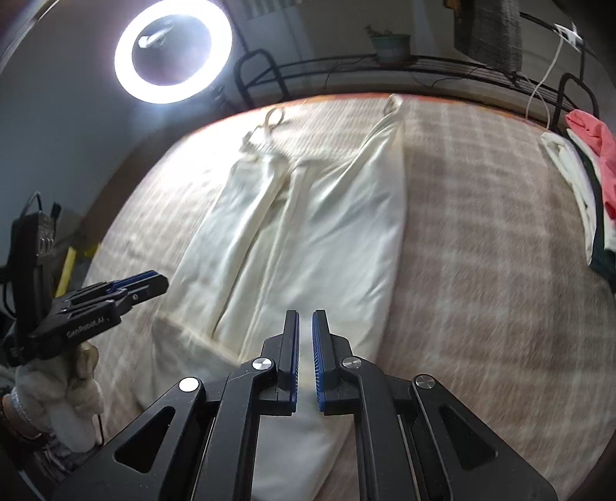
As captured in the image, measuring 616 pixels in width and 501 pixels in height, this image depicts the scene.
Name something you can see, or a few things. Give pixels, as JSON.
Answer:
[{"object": "ring light", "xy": [173, 50]}]

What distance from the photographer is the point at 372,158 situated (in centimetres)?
19.1

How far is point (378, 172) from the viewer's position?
180mm

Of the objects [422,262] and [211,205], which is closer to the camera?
[422,262]

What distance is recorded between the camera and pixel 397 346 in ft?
0.431

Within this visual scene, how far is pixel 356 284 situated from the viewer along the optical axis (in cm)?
14.7

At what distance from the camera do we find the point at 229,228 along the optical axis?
21.3 cm

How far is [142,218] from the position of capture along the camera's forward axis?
32.9 centimetres

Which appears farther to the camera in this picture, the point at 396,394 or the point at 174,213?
the point at 174,213

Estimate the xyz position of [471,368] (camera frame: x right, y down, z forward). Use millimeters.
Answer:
(103, 70, 106)

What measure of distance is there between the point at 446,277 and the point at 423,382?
10.3 centimetres

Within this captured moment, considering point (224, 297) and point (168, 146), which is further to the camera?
point (168, 146)

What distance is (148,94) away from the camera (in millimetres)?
337

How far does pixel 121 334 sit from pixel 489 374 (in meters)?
0.346

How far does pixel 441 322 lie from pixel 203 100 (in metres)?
0.597

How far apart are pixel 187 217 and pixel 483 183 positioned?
0.326 meters

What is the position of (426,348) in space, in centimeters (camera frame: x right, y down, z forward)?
(7.6, 5.8, 12.4)

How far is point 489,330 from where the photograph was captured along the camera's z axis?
11.3cm
